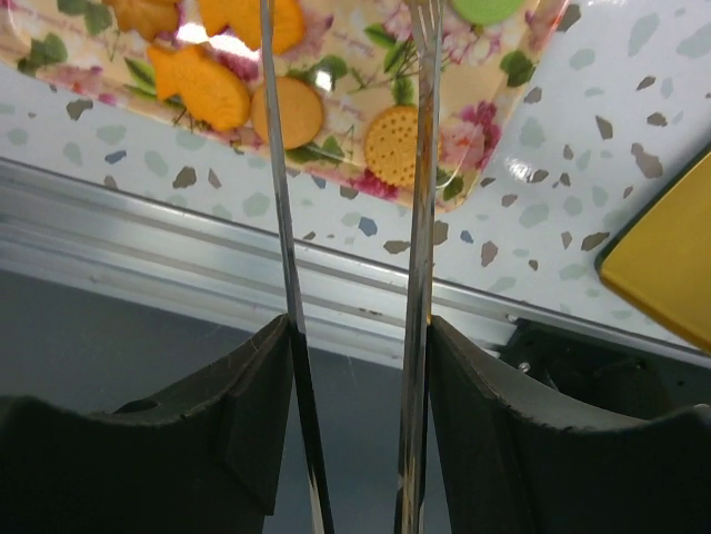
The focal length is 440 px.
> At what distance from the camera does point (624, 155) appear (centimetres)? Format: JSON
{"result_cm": 27.7}
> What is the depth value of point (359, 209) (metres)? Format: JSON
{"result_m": 0.301}
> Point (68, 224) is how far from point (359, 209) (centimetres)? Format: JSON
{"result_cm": 20.9}
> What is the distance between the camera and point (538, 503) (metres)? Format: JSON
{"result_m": 0.060}
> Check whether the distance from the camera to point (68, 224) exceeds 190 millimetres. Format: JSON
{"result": true}
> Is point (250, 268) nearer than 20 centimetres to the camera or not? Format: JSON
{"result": false}
